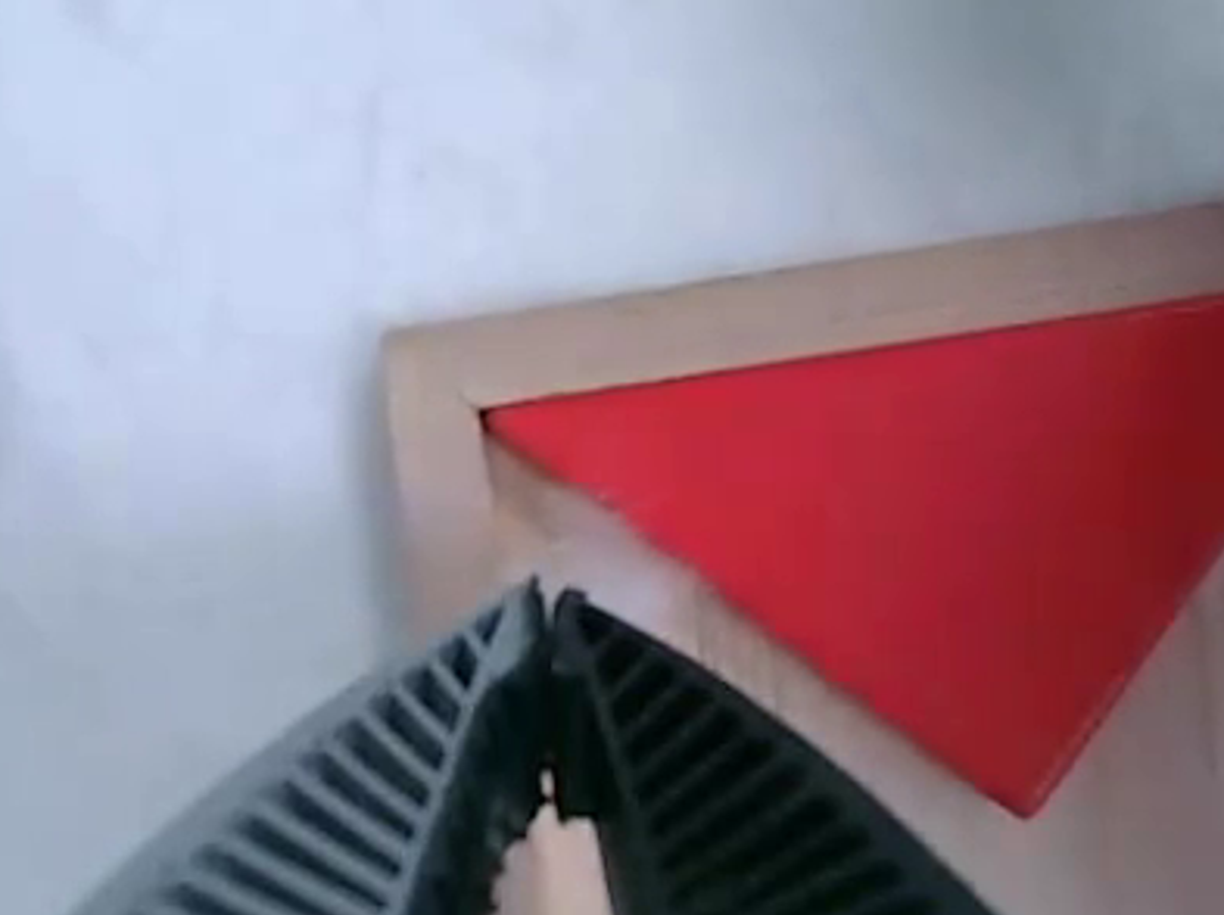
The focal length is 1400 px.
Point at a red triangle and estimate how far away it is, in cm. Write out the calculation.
Location: (973, 508)
Opposite edges: (943, 337), (1018, 814)
Size in pixels = √((1018 − 943)² + (814 − 337)²) = 483 px
Physical size ≈ 4.9 cm
Depth = focal length × physical size / size in pixels = 1400 × 4.9 / 483 = 14.2 cm
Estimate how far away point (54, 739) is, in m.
0.153
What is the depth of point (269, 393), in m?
0.157
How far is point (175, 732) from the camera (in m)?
0.153
